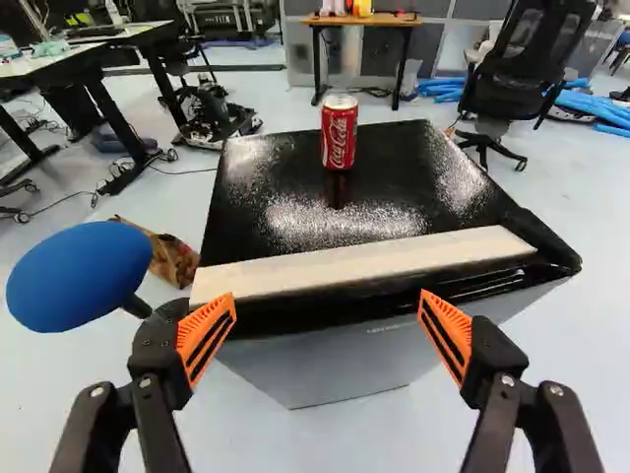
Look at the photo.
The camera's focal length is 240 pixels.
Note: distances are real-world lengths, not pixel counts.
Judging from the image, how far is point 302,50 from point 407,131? Roughly 2.966 m.
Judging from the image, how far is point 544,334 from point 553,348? Roughly 0.060 m.
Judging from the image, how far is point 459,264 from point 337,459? Roughly 0.828 m.
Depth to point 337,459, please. Roughly 0.758 m.
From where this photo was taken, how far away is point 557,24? Roughly 1.068 m.
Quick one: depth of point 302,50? Roughly 2.660 m.
